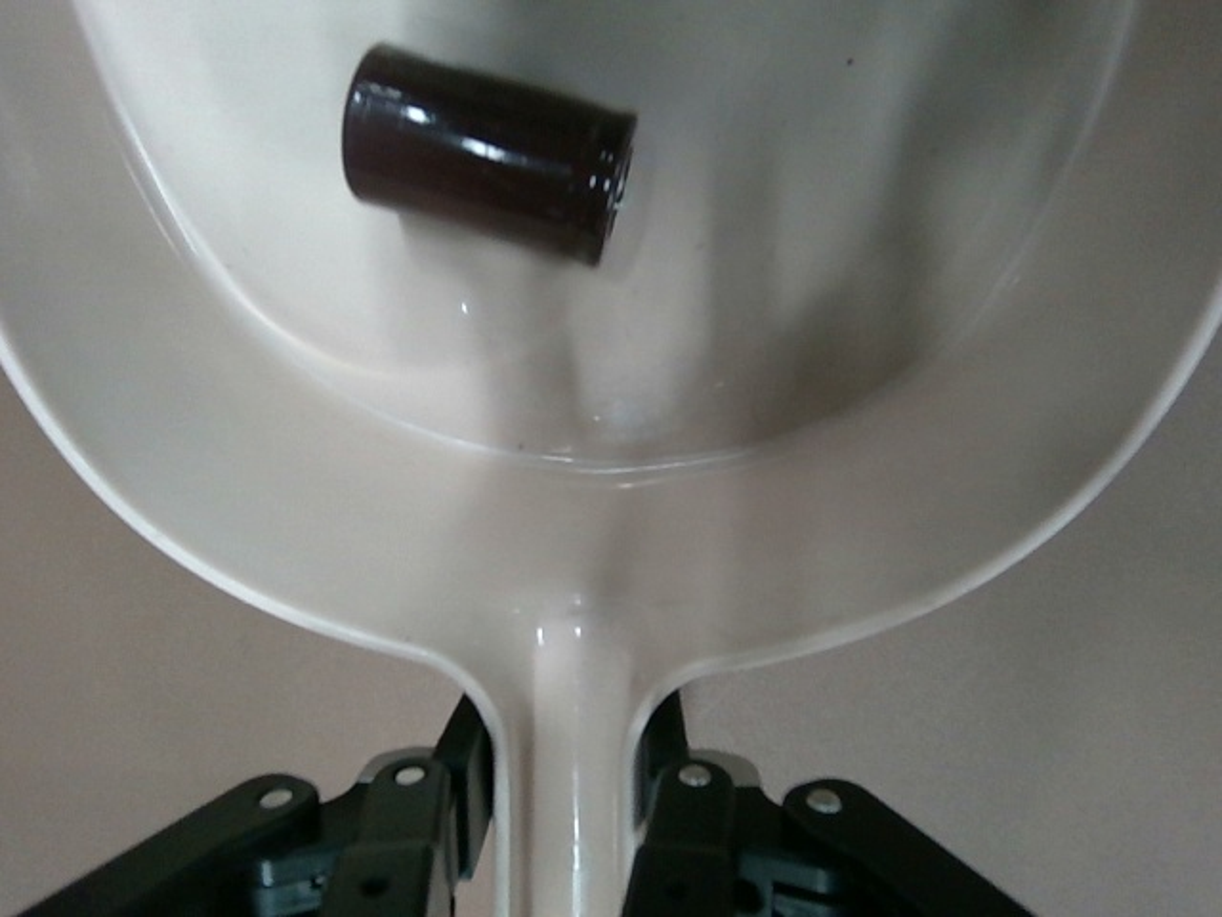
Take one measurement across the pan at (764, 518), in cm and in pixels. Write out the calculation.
Actual span ≈ 18.8 cm
Edges: (65, 458), (1129, 458)
Span in the image = 1129 - 65 = 1064 px
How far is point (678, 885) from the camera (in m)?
0.086
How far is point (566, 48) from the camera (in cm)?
15.8
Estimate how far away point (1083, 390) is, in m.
0.140
